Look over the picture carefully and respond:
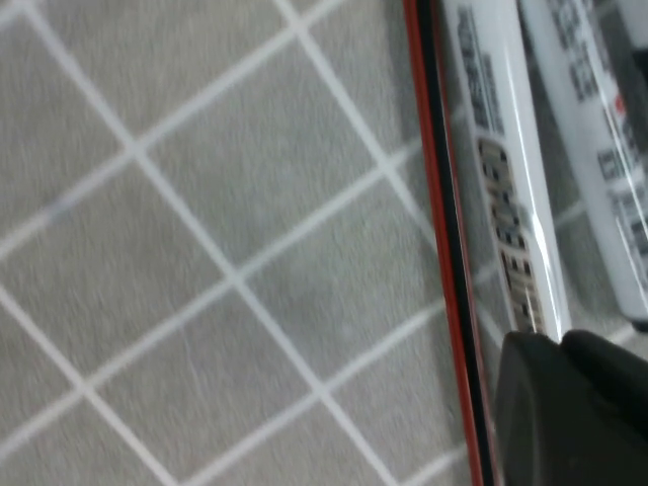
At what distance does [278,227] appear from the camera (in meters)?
0.161

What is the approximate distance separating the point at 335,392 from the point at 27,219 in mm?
92

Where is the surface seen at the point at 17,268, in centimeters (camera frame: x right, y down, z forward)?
(-7.6, 0.4, 15.6)

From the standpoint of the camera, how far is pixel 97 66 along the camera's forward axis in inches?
5.84

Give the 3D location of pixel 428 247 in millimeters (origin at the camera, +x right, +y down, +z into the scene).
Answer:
(30, -1, 165)

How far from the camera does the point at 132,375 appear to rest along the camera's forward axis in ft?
0.541

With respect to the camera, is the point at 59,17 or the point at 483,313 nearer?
the point at 59,17

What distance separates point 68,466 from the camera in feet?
0.551

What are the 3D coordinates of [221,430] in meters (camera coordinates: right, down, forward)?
(-0.027, 0.050, 0.171)

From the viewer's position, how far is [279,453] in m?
0.173

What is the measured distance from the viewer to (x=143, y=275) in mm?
160

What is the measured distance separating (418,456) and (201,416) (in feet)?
0.206

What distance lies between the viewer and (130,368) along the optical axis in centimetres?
16.4

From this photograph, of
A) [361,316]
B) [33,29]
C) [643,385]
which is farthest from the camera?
[361,316]

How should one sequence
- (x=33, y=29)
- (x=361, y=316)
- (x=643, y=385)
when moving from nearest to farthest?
(x=643, y=385) → (x=33, y=29) → (x=361, y=316)

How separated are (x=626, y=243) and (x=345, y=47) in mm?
83

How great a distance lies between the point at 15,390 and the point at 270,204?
0.083m

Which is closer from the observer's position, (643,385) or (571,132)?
(643,385)

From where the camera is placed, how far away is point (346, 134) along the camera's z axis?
0.157m

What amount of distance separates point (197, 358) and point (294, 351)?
0.026 meters

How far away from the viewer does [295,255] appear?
0.533ft

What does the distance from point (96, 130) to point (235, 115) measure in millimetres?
34
